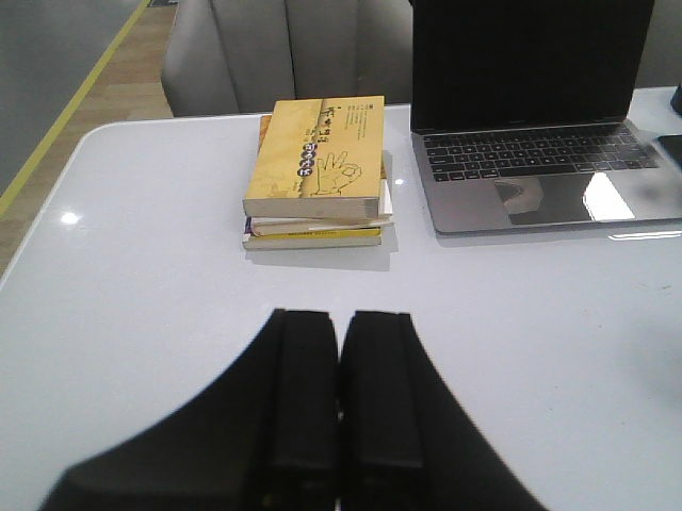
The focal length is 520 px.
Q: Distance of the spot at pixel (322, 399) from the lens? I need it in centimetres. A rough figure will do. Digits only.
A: 8
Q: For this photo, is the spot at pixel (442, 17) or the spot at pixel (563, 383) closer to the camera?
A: spot at pixel (563, 383)
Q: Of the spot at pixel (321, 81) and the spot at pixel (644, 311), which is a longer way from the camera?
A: spot at pixel (321, 81)
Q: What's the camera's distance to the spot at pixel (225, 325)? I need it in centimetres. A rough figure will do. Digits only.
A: 51
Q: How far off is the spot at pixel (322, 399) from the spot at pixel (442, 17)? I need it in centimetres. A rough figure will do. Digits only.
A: 65
